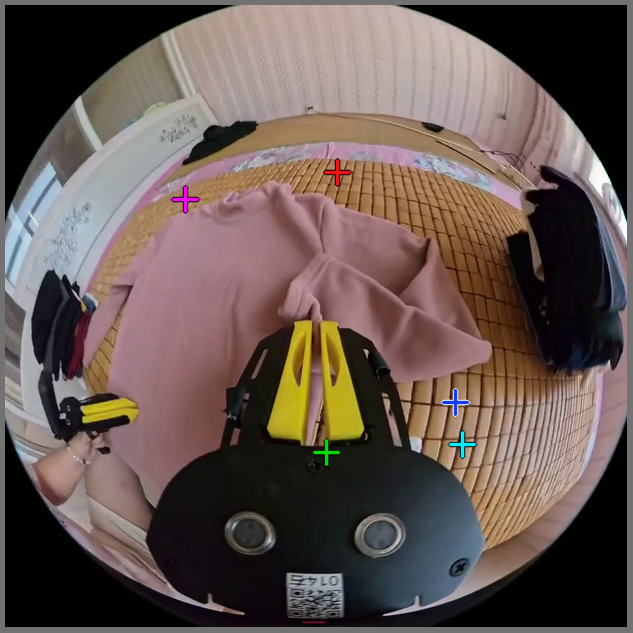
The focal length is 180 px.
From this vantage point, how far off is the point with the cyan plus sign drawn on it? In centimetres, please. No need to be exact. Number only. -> 15
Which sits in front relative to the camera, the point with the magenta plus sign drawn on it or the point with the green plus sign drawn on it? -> point with the green plus sign drawn on it
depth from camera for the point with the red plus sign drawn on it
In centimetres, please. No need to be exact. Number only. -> 36
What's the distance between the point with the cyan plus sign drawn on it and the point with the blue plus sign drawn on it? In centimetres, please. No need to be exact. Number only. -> 6
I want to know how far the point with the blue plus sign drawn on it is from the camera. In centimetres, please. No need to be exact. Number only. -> 17
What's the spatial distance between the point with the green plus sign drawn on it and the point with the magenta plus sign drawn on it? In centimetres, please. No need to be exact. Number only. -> 79
